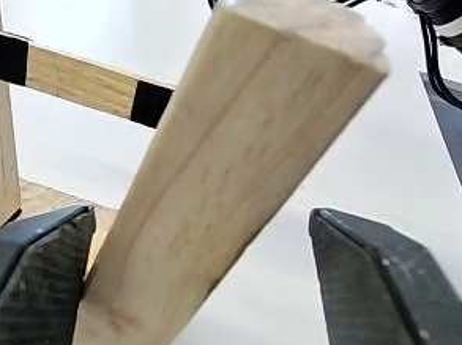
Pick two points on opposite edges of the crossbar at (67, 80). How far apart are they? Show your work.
Physical size: about 2.0 cm
Edge pixels: (61, 98), (75, 58)
Apparent size = sqrt((75 - 61)^2 + (98 - 58)^2) = 42 px
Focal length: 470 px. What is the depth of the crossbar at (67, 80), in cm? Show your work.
Depth = focal length * physical size / apparent size = 470 * 2.0 / 42 = 22.4 cm
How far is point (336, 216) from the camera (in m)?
0.086
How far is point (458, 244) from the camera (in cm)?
45.2
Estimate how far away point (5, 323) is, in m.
0.062
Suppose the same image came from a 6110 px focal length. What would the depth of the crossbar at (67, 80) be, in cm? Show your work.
Depth = focal length * physical size / apparent size = 6110 * 2.0 / 42 = 291.0 cm
